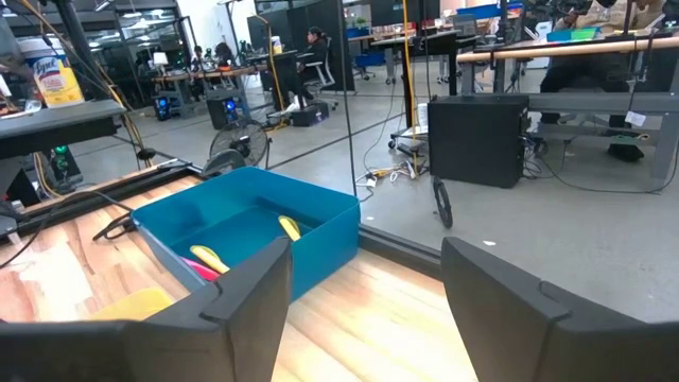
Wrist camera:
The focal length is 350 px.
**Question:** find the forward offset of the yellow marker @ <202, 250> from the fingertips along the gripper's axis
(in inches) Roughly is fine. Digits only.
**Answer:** 11

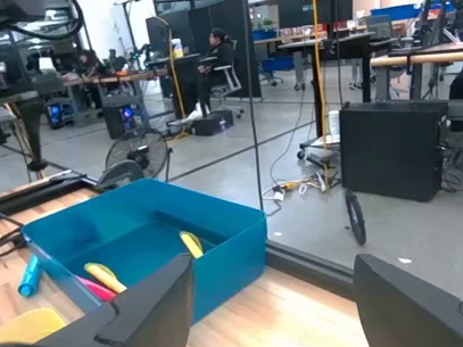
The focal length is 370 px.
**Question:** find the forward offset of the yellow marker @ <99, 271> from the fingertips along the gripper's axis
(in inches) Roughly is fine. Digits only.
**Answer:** 11

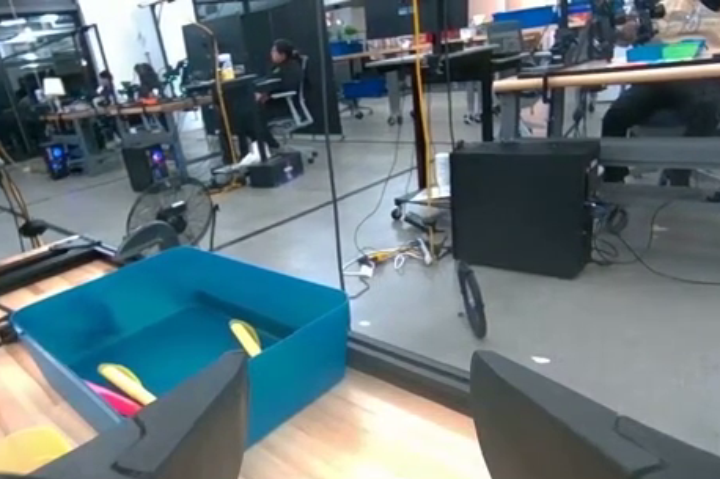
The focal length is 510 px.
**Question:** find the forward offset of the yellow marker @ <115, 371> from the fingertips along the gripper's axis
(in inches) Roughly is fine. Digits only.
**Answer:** 11

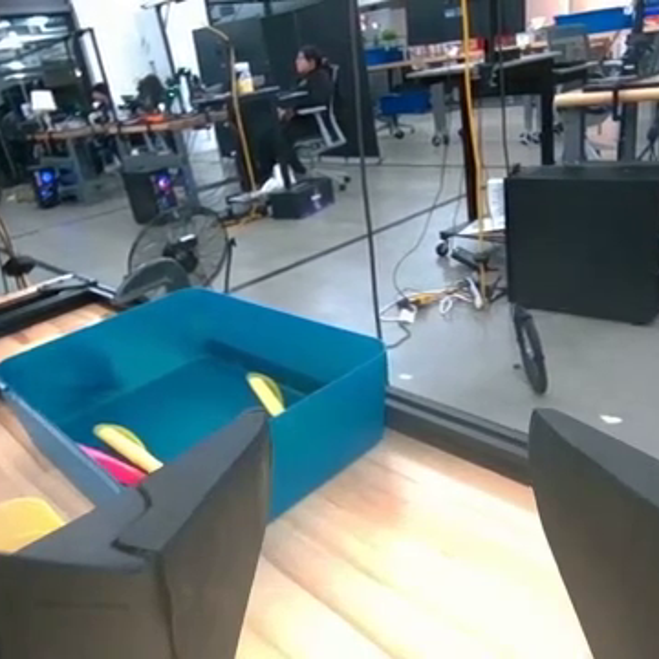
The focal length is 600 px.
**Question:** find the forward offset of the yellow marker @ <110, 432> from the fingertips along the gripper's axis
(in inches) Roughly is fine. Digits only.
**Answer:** 11

